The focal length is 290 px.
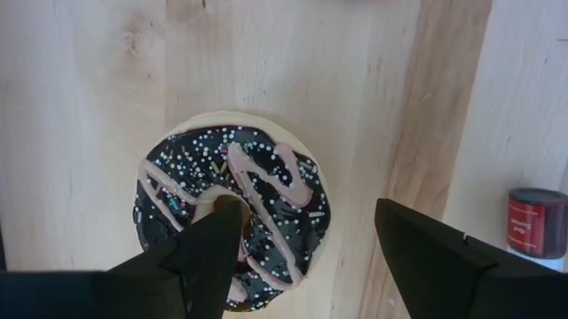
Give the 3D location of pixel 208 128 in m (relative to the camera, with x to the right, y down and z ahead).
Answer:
(-0.027, -0.012, 0.099)

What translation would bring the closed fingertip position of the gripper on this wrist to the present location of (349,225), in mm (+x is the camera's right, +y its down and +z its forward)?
(19, 10, 24)

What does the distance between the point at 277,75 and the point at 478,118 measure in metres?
0.086

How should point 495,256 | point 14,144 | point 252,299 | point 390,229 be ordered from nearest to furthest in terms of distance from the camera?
point 495,256 < point 390,229 < point 252,299 < point 14,144

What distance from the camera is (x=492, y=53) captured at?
4.45 inches

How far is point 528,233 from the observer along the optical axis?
11.2 centimetres

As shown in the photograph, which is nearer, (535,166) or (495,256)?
(495,256)

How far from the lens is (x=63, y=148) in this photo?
0.139 m

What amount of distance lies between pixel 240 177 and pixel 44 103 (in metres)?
0.109

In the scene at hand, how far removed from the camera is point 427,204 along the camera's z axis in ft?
0.420

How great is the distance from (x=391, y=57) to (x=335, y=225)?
3.04 inches

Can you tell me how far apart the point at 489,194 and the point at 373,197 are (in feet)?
0.164

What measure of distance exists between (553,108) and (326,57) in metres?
0.094

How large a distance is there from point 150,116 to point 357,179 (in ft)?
0.322

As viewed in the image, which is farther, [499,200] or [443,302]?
[499,200]

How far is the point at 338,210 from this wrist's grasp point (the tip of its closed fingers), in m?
0.027

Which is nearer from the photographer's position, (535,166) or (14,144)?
(535,166)

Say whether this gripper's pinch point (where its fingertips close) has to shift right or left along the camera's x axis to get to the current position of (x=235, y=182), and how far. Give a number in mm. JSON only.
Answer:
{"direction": "left", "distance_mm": 28}

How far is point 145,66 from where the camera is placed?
127mm

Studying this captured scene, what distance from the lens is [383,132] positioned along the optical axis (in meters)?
0.123

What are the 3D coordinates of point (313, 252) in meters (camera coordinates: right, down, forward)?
(0.010, 0.034, 0.108)

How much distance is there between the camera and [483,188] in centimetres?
12.4

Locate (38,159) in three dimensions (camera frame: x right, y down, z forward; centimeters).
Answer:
(-12.3, -0.2, 14.1)

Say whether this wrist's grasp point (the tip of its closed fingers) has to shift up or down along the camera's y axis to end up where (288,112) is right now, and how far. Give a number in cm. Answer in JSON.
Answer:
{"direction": "up", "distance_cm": 4.1}

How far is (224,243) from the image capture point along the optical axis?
83 mm

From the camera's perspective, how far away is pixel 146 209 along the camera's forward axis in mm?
107

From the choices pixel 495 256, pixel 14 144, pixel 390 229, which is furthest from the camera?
pixel 14 144
